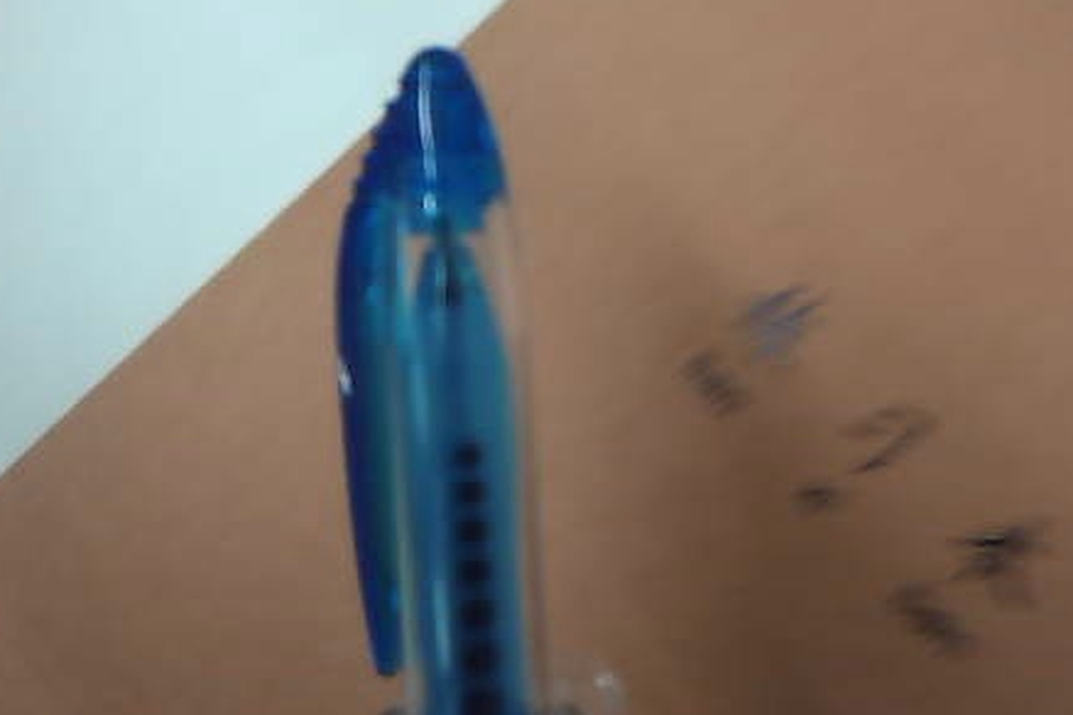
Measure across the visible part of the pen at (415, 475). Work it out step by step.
Actual size ~ 1.4 cm
Opposite edges: (349, 481), (517, 467)
Size in the image = sqrt((517 - 349)**2 + (481 - 467)**2) = 169 px
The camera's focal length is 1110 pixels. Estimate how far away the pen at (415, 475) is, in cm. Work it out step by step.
Depth = focal length * actual size / size in the image = 1110 * 1.4 / 169 = 9.2 cm
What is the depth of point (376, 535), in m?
0.091
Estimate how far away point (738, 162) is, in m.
0.174
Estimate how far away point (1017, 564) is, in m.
0.154
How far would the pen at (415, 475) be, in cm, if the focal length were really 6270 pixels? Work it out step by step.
Depth = focal length * actual size / size in the image = 6270 * 1.4 / 169 = 51.9 cm
